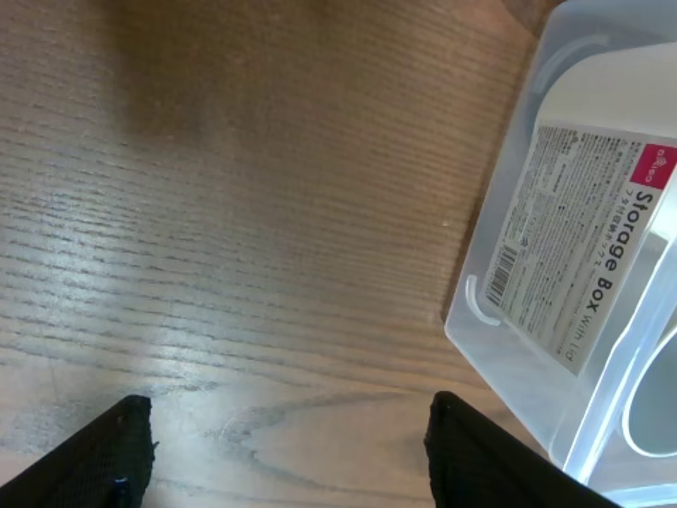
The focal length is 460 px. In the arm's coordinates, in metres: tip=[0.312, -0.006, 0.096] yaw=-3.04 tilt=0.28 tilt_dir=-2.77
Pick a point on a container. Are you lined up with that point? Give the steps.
Container: at (560, 364)
Where the gripper would land: (214, 243)
Error right in the image ≈ 0.103 m
Error up in the image ≈ -0.023 m
Image right, in the arm's axes = (cos(yaw), sin(yaw)) = (cos(-3.04), sin(-3.04)) = (-0.995, -0.101)
Image up, in the arm's axes = (-sin(yaw), cos(yaw)) = (0.101, -0.995)
Move = error right · image right + error up · image up = 0.103 · (-0.995, -0.101) + (-0.023) · (0.101, -0.995) = (-0.105, 0.012) m
Target = tip + move = (0.312, -0.006) + (-0.105, 0.012) = (0.207, 0.006) m
Distance to move = √((-0.105)² + 0.012²) = 0.106 m
Lined up (within 0.02 m)? 0.106 ≥ 0.02, so no
